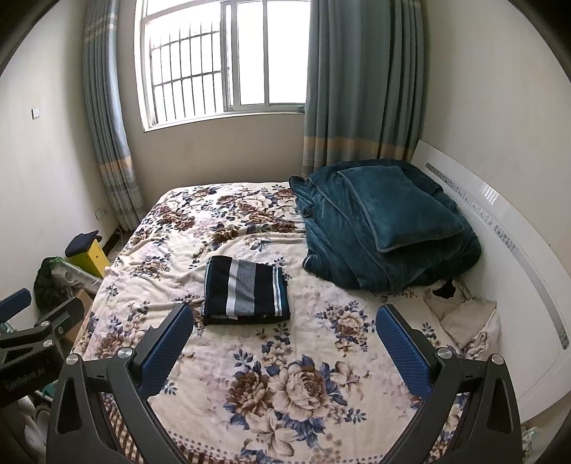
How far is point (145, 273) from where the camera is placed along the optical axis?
0.956 m

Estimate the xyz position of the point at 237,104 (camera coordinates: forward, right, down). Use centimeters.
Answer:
(159.1, -40.5, -117.8)

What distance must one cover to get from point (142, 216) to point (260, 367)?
2021mm

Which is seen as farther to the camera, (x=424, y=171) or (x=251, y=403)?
(x=424, y=171)

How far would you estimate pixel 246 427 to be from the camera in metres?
0.483

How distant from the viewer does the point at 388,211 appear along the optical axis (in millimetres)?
880

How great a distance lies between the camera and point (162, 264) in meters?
1.008

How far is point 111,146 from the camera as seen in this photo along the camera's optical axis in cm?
140.4

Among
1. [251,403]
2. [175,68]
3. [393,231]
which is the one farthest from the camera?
[175,68]

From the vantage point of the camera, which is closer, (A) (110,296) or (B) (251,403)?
(B) (251,403)

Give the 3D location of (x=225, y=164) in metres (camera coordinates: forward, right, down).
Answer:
(1.813, -0.521, -0.685)

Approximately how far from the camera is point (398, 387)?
57.1cm

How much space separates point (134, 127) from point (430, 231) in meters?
2.361

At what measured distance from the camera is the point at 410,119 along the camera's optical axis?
1.391 metres

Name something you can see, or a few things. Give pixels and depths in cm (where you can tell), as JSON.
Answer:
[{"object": "crumpled beige cloth", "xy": [464, 321], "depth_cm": 68.6}, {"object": "bedspread", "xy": [303, 357], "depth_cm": 69.8}, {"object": "white headboard", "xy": [518, 243]}]

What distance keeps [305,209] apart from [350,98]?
95.4 centimetres

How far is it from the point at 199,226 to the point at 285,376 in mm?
964

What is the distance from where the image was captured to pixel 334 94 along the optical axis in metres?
1.298
